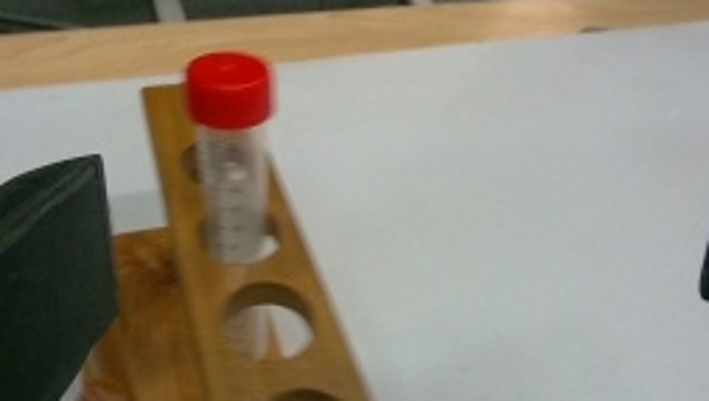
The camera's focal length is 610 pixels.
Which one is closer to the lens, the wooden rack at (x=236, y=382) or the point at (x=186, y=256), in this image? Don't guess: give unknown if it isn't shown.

the wooden rack at (x=236, y=382)

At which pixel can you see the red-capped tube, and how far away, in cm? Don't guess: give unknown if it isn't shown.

(x=228, y=158), 14.7 cm

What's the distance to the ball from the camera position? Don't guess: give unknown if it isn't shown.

unknown

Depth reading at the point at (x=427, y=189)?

32.0 cm

